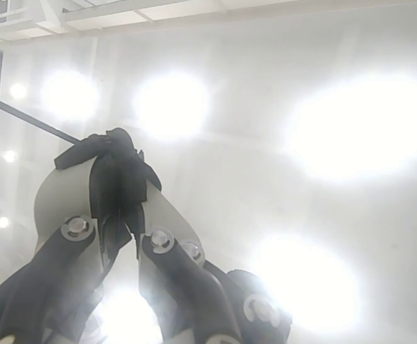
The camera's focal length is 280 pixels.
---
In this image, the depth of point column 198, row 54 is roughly 4.73 metres.
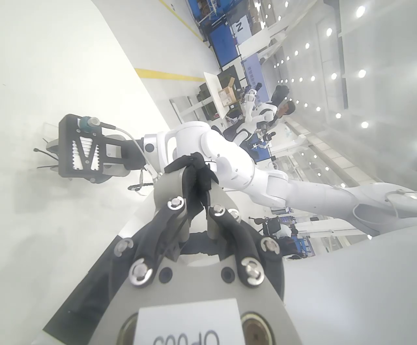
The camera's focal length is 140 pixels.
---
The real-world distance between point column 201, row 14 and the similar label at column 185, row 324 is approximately 6.16 metres.
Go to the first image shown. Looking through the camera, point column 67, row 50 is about 5.28 metres away.
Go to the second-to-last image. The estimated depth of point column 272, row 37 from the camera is 4.47 metres.
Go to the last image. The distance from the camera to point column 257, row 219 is 3.74 metres.
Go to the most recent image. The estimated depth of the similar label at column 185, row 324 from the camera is 0.05 metres.
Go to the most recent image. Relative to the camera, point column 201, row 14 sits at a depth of 4.20 metres.
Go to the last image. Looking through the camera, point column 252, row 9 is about 4.58 metres away.
